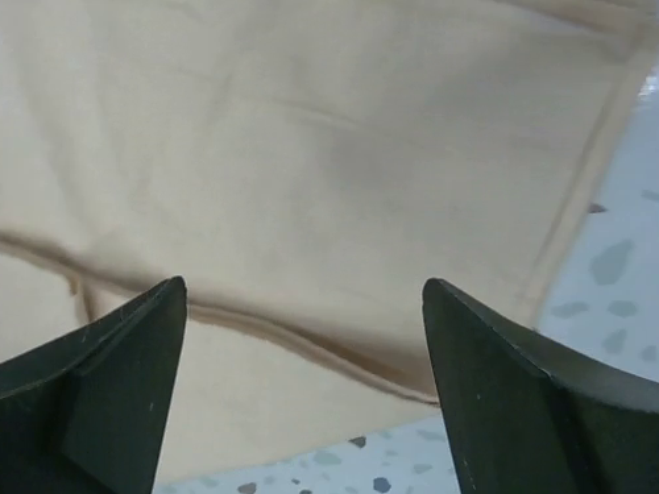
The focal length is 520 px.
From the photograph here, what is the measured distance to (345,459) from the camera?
13.49 inches

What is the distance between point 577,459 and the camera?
0.219 feet

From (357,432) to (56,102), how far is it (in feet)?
0.769

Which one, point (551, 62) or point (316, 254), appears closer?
point (551, 62)

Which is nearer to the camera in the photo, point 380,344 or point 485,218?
point 485,218

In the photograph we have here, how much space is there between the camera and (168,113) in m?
0.247

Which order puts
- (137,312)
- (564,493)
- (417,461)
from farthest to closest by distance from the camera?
(417,461), (137,312), (564,493)

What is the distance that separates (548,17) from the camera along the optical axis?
18.9cm

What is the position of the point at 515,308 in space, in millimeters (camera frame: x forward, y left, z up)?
(255, -90, -30)

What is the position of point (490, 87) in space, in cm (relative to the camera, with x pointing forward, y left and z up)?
(20.6, -6.4, 6.4)

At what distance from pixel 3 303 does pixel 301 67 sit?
280mm

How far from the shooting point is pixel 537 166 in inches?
8.60

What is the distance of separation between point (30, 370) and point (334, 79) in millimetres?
174

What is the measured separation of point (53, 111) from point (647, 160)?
0.279 m

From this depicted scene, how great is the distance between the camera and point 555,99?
0.667 feet

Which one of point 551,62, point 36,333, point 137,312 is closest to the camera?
point 137,312

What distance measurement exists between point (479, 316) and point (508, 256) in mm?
140

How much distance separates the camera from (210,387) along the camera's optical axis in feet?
1.033

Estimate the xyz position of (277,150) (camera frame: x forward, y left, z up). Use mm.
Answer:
(243, 25, 45)

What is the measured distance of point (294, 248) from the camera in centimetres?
26.9

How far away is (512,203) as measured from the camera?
0.229 metres

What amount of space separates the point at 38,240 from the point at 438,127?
0.817 ft

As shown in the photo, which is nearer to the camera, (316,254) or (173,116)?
(173,116)
